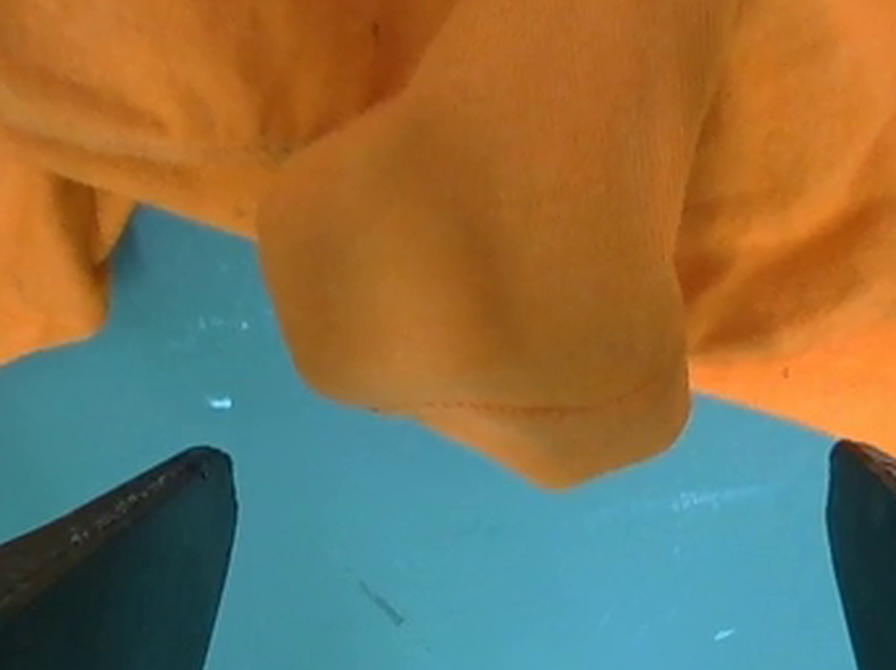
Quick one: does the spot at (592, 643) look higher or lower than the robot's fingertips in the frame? lower
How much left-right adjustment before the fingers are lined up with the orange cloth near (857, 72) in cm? 4cm to the right
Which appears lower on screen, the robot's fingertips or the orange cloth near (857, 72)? the robot's fingertips
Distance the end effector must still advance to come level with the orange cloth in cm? 3cm
